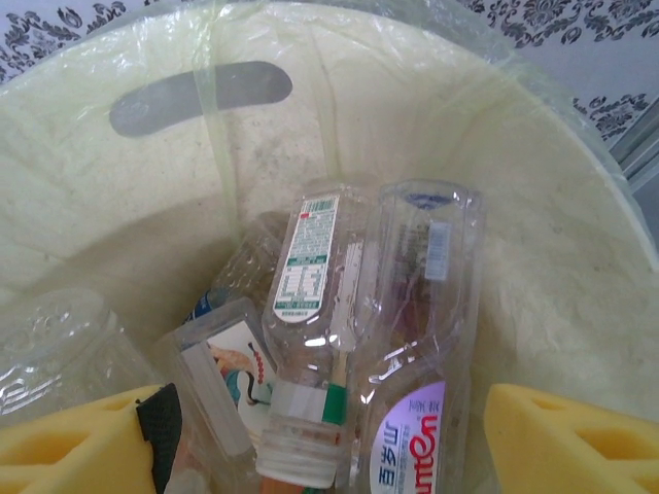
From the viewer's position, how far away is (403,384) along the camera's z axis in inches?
6.64

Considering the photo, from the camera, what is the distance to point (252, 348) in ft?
0.733

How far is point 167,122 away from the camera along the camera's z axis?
201mm

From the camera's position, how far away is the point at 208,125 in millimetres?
211

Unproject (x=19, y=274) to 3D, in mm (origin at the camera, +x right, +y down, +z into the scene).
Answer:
(-147, 11, 189)

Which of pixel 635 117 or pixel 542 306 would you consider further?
pixel 635 117

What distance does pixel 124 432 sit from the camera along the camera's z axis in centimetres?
7.0

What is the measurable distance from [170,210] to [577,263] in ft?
0.689

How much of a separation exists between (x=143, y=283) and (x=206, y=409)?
0.096 m

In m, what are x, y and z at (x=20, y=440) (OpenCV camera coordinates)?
(-0.051, 0.031, 0.066)

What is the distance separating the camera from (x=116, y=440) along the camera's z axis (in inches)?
2.68

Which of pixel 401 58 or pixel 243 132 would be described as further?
pixel 243 132

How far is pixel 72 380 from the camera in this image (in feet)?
0.534

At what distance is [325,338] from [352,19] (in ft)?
0.470

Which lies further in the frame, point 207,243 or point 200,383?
point 207,243

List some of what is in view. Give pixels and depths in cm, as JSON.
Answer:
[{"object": "tall pale-yellow plastic bin", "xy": [577, 258], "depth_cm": 13.9}]

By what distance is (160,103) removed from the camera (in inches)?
7.58

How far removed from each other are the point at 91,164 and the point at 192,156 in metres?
0.050
